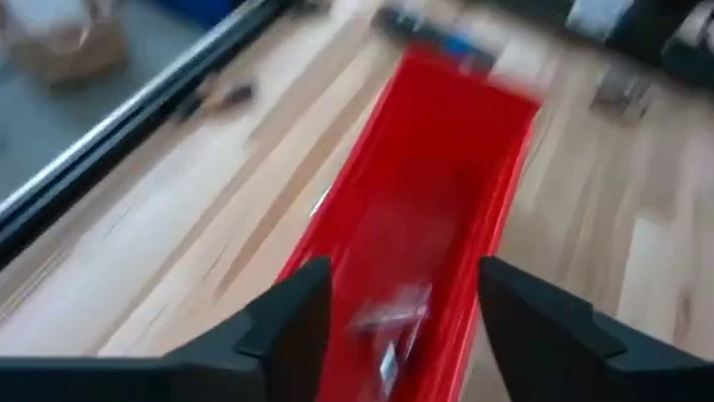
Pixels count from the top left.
Operator: Roughly how much farther back than the tray located at (441, 165) is the spot at (156, 34)? Report lengths in centimeters.
Robot: 129.6 cm.
Operator: i need the depth for the blurred battery located at (391, 319)
Report lengths in centimeters.
Robot: 28.5 cm.
Operator: I need to know which of the spot at (549, 218) and the spot at (654, 116) is farther from the camera.
Robot: The spot at (654, 116).
Operator: Can you tell how much farther the camera is from the spot at (82, 126) than from the spot at (66, 294)? Report lengths in centimeters.
Robot: 111.3 cm.
Operator: Find the distance between the spot at (350, 246) and the camera. Report lengths in centimeters.
Robot: 30.9 cm.
Operator: How far is the spot at (358, 387) from me, looking through this camera? Report lengths in centimeters.
Robot: 26.2 cm.
Operator: How far is the tray located at (441, 165) to the spot at (358, 387)? Report lengths in centimeters.
Robot: 19.1 cm.
Operator: I'd like to know the distance between the spot at (350, 246) and the blurred battery located at (391, 319). Report lengths in centimeters.
Robot: 6.2 cm.
